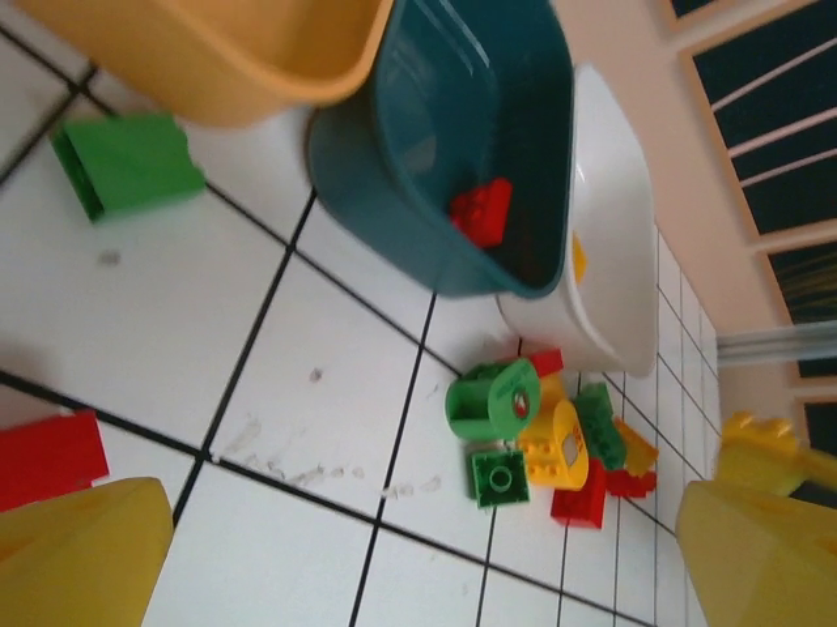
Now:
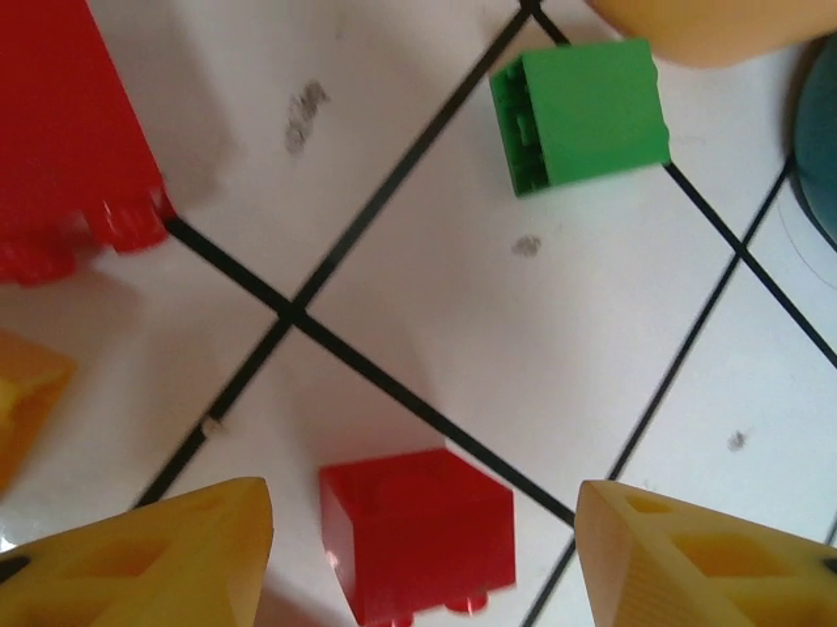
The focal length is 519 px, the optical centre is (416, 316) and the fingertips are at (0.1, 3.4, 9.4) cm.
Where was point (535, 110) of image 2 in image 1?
[83, 163]
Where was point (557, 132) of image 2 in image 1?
[105, 177]
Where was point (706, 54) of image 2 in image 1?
[216, 121]
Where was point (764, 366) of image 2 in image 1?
[326, 322]
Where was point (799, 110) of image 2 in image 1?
[309, 154]
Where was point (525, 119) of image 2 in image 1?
[81, 169]
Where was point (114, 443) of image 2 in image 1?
out of view
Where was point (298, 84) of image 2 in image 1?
out of view
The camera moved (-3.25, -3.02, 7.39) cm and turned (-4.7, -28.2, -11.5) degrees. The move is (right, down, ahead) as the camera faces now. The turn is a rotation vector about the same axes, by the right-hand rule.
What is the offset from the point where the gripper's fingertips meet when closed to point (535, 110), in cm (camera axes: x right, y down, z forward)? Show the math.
In image 1: (83, 163)
Lens distortion: small
Without the rotation = (83, 163) rotated by (4.7, 28.2, 11.5) degrees = (404, 109)
Shift in x = 404 - 535 = -131 px
Pixels from centre = 404 - 416 = -12 px
Depth = (focal length * move right - pixels from centre * move ahead) / shift = (519 * (-3.25) - (-12) * 7.39) / (-131) = (-1686.75 - (-88.68)) / (-131) = -1598.07 / (-131) = 12.2 cm
Right of the camera = (x - centre x) * depth / focal length = (535 - 416) * 12.2 / 519 = 2.8 cm
Down from the camera = (y - centre y) * depth / focal length = (110 - 316) * 12.2 / 519 = -4.8 cm
From the fingertips = (right, down, depth) - fingertips = (2.8, -4.8, 12.2) - (0.1, 3.4, 9.4) = (2.7, -8.2, 2.8) cm
Is that point where the fingertips would close? no
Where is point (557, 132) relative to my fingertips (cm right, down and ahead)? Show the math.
In image 1: (105, 177)
Lens distortion: small
Without the rotation = (105, 177) rotated by (4.7, 28.2, 11.5) degrees = (419, 122)
Shift in x = 419 - 557 = -138 px
Pixels from centre = 419 - 416 = 3 px
Depth = (focal length * move right - pixels from centre * move ahead) / shift = (519 * (-3.25) - 3 * 7.39) / (-138) = (-1686.75 - 22.17) / (-138) = -1708.92 / (-138) = 12.4 cm
Right of the camera = (x - centre x) * depth / focal length = (557 - 416) * 12.4 / 519 = 3.4 cm
Down from the camera = (y - centre y) * depth / focal length = (132 - 316) * 12.4 / 519 = -4.4 cm
From the fingertips = (right, down, depth) - fingertips = (3.4, -4.4, 12.4) - (0.1, 3.4, 9.4) = (3.3, -7.8, 3.0) cm
Is that point where the fingertips would close? no
